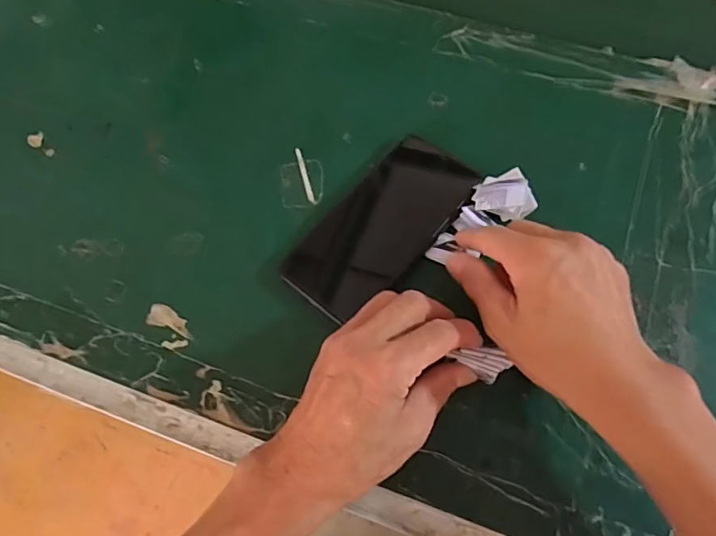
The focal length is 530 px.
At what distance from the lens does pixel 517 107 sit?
0.440 meters

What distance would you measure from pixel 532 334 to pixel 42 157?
414mm

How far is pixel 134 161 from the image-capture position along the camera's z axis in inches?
17.58

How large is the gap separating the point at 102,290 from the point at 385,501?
25.5 cm

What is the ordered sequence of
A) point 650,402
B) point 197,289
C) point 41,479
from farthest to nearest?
point 41,479 → point 197,289 → point 650,402

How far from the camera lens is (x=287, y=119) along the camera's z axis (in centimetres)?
45.2

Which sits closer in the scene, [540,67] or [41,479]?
[540,67]

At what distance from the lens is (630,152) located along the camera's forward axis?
1.365 feet

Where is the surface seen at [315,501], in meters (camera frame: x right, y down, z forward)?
(-0.023, 0.127, 0.288)

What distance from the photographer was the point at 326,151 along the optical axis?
1.429ft

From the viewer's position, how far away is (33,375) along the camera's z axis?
37.7 cm

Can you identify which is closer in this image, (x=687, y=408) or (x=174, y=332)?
(x=687, y=408)

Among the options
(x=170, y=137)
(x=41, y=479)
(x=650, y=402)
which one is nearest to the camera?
(x=650, y=402)

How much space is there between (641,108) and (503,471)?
0.313 metres

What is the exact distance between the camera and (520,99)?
444 millimetres

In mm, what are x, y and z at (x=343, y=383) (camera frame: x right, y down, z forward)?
(-8, 63, 286)

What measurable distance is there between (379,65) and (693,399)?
0.352m

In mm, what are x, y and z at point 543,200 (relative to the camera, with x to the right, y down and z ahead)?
(143, -52, 404)

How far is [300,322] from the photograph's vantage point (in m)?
0.378

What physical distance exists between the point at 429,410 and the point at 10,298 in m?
0.319

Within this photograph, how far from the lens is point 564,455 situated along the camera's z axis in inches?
13.05

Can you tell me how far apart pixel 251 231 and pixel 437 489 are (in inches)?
8.88
